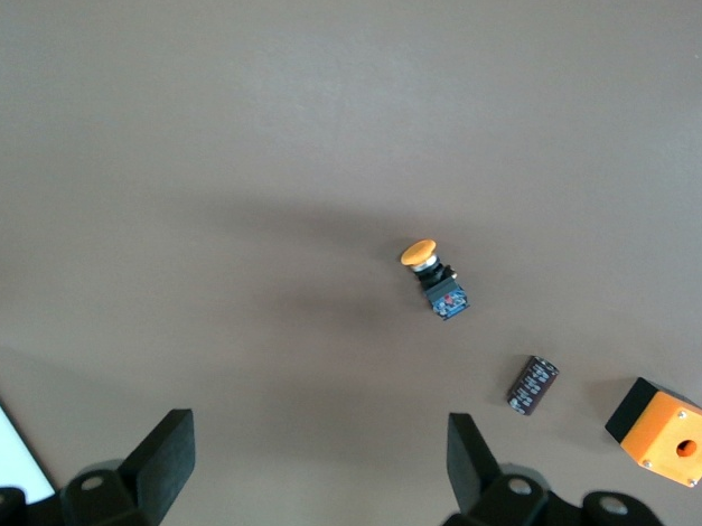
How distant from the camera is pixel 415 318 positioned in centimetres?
47.3

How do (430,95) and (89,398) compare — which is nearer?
(430,95)

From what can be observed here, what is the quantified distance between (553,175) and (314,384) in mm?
340

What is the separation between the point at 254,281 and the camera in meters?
0.462

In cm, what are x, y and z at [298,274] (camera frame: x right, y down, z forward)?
(-5.6, 1.2, 46.0)

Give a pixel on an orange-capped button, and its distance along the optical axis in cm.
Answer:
[432, 273], 43.6 cm

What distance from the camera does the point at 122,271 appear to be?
458 millimetres

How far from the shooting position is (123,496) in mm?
104

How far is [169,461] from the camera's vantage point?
13.0 centimetres

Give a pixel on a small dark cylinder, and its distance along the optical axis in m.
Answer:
(531,384), 0.471 m

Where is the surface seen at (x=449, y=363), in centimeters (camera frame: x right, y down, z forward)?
(11.1, 11.3, 48.7)

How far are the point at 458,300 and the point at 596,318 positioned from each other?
6.59 inches

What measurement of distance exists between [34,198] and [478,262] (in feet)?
1.515

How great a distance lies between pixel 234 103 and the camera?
41.6 centimetres

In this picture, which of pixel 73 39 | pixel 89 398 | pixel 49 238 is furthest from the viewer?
pixel 89 398

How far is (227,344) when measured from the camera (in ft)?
1.572

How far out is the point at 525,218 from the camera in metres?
0.446

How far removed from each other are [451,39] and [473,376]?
353 mm

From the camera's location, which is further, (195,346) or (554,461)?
(554,461)
